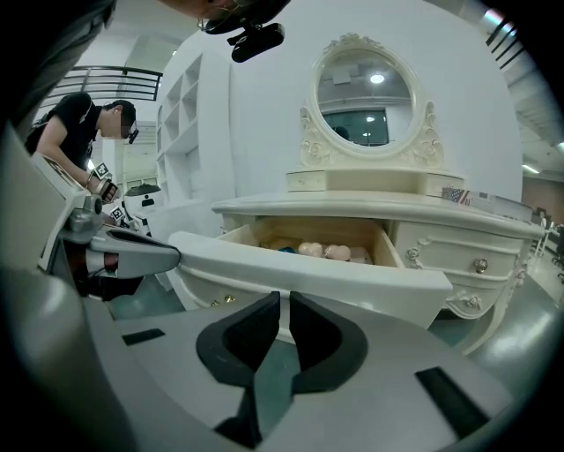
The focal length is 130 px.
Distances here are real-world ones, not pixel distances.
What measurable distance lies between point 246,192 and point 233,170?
0.614ft

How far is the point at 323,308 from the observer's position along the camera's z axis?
2.91 inches

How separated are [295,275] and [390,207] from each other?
0.196m

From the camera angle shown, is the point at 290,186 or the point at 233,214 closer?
the point at 233,214

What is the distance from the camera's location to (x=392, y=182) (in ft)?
1.374

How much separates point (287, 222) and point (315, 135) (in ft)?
1.492

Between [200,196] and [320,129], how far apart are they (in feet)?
3.729

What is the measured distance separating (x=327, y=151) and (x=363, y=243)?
45.1cm

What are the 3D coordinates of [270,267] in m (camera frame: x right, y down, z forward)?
(-0.014, 0.036, 0.117)

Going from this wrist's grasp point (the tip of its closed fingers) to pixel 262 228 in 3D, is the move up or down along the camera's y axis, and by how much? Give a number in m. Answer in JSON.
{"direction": "up", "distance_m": 0.050}

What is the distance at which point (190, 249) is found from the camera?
0.469 ft

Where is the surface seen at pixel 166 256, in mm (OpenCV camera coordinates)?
(-146, 36, 129)

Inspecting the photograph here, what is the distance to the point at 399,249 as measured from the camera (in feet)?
0.679

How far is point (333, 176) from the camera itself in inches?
19.13

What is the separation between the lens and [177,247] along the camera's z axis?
0.480 ft

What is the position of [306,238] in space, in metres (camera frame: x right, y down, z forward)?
(0.060, 0.033, 0.378)

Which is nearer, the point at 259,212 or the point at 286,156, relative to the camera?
the point at 259,212

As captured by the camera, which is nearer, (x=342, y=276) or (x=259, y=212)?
(x=342, y=276)

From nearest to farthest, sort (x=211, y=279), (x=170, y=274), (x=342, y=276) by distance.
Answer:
1. (x=342, y=276)
2. (x=211, y=279)
3. (x=170, y=274)

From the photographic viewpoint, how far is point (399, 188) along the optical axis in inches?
16.53

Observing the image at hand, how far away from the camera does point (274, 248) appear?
36.4cm

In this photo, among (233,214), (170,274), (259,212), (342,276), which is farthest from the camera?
(170,274)

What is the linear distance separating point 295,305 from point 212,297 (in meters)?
0.105

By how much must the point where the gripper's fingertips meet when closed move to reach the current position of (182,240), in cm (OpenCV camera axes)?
(-13.9, -3.4, 5.6)

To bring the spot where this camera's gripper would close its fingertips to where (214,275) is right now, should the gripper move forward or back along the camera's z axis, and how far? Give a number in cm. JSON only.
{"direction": "forward", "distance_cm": 2.3}

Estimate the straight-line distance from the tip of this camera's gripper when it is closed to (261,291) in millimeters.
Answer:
21

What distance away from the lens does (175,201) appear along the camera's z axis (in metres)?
1.045
